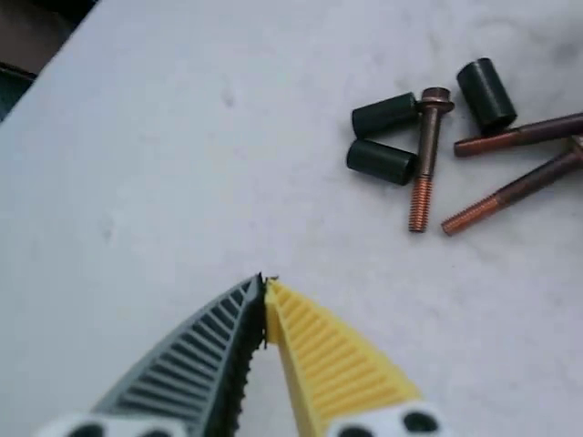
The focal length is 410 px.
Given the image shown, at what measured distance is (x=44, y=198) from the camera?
41.9 centimetres

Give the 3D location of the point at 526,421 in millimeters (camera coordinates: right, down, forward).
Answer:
(105, 90, 185)

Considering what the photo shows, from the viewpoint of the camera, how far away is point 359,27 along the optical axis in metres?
0.258

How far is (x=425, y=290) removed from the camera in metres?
0.214

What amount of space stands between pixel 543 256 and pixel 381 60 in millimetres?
140

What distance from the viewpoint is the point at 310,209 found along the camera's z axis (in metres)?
0.256

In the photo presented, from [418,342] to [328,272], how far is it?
0.062 meters

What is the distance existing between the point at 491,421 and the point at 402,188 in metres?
0.122

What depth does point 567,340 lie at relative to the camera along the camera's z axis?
0.181 metres

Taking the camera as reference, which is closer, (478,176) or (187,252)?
(478,176)

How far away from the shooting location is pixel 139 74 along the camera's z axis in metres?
0.364

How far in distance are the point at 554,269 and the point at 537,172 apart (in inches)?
1.78

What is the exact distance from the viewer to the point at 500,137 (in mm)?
204

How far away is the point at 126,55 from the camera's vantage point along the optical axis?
380 millimetres

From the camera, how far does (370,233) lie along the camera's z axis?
234mm

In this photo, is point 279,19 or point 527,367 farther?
point 279,19

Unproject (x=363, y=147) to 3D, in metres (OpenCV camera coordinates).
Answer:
(0.040, -0.041, 0.232)

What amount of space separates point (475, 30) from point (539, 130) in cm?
6.6

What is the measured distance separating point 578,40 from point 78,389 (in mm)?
422

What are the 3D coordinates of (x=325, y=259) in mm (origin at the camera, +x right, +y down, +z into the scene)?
(19, 23, 245)
